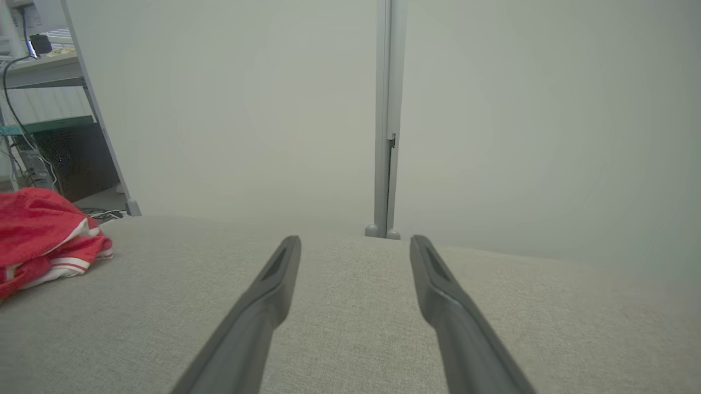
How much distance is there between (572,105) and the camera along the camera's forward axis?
52.4cm

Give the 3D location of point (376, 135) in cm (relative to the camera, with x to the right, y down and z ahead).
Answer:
(6.8, -21.1, 68.3)

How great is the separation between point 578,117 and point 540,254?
1.063 ft

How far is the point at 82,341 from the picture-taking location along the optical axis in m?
0.265

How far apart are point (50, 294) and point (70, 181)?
6.386 feet

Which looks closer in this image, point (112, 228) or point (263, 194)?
point (112, 228)

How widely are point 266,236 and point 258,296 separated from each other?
421mm

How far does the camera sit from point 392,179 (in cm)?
70.6

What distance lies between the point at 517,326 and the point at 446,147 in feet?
1.494

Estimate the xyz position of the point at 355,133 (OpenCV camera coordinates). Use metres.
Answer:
(0.015, -0.222, 0.693)

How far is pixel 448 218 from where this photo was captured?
700 millimetres

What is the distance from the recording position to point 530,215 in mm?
635

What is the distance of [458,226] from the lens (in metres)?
0.700

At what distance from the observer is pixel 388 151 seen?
69.3cm

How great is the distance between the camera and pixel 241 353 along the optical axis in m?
0.061

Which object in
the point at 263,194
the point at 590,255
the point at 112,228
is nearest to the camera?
the point at 112,228

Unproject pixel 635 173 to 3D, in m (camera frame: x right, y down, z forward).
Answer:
(0.595, -0.096, 0.534)

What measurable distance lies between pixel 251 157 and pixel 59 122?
5.517 ft

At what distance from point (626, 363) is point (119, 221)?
0.837 meters

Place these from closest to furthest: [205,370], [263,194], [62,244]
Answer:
1. [205,370]
2. [62,244]
3. [263,194]

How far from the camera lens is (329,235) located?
0.484 metres

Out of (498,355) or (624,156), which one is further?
(624,156)
